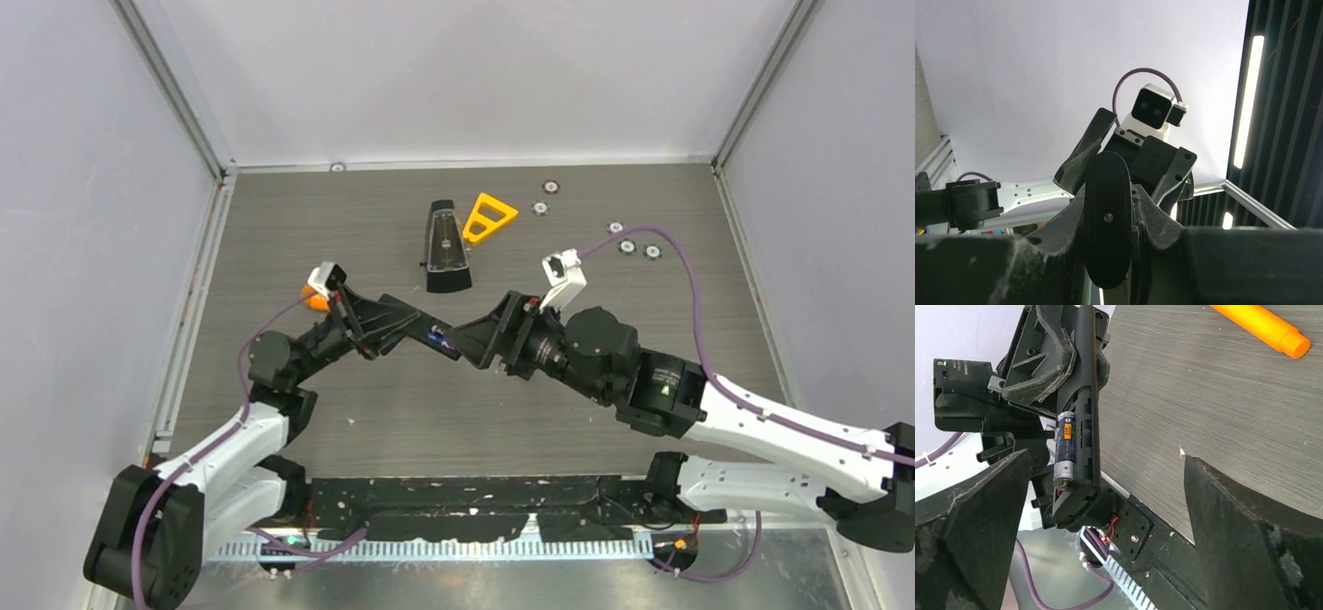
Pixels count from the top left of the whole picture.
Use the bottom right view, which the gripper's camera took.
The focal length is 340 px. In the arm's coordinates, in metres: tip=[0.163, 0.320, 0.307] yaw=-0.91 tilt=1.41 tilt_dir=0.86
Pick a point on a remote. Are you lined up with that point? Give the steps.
Remote: pixel (1085, 395)
Going straight down, the gripper lands at: (1105, 463)
Error right in the image ~ -0.010 m
Error up in the image ~ 0.037 m
Image right, in the arm's axes = (cos(yaw), sin(yaw)) = (cos(-0.91), sin(-0.91)) = (0.614, -0.790)
Image up, in the arm's axes = (-sin(yaw), cos(yaw)) = (0.790, 0.614)
Move = error right * image right + error up * image up = -0.010 * (0.614, -0.790) + 0.037 * (0.790, 0.614) = (0.023, 0.031) m
Target = tip + move = (0.163, 0.320) + (0.023, 0.031) = (0.186, 0.351) m
Length of the move = sqrt(0.023**2 + 0.031**2) = 0.039 m
Lined up (within 0.02 m)? 0.039 >= 0.02, so no
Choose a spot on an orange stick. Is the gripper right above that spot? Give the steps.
Orange stick: pixel (1245, 310)
Going straight down, the gripper lands at: (1105, 463)
Error right in the image ~ -0.028 m (measured in the arm's xy plane; from this camera angle, the point appears right of the landing spot)
Error up in the image ~ 0.262 m
Image right, in the arm's axes = (cos(yaw), sin(yaw)) = (cos(-0.91), sin(-0.91)) = (0.614, -0.790)
Image up, in the arm's axes = (-sin(yaw), cos(yaw)) = (0.790, 0.614)
Move = error right * image right + error up * image up = -0.028 * (0.614, -0.790) + 0.262 * (0.790, 0.614) = (0.190, 0.183) m
Target = tip + move = (0.163, 0.320) + (0.190, 0.183) = (0.353, 0.503) m
Length of the move = sqrt(0.190**2 + 0.183**2) = 0.264 m
Lined up (within 0.02 m)? 0.264 >= 0.02, so no
